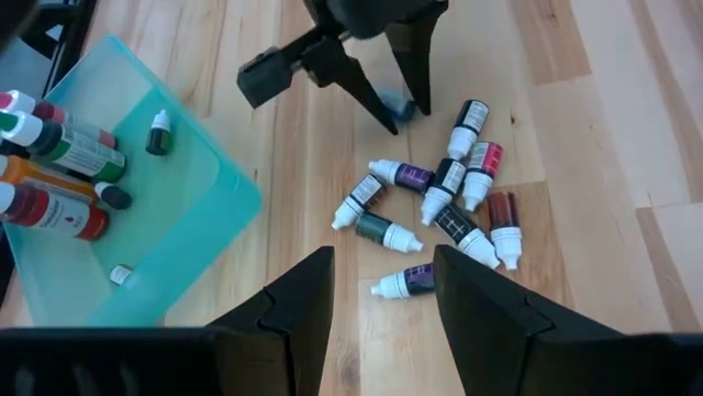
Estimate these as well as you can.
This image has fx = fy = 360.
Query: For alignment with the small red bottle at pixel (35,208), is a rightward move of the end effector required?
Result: No
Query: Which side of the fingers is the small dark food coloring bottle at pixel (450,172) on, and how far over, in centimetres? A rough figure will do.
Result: Right 5 centimetres
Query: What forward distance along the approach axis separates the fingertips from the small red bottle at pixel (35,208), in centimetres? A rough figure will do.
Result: 18 centimetres
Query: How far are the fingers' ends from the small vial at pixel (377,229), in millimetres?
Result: 135 millimetres
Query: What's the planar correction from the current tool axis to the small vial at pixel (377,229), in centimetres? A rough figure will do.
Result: Right 1 centimetre; down 5 centimetres
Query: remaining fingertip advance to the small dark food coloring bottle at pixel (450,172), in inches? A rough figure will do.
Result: 5 inches
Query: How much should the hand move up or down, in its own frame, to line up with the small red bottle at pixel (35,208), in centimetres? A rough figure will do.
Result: Down 5 centimetres
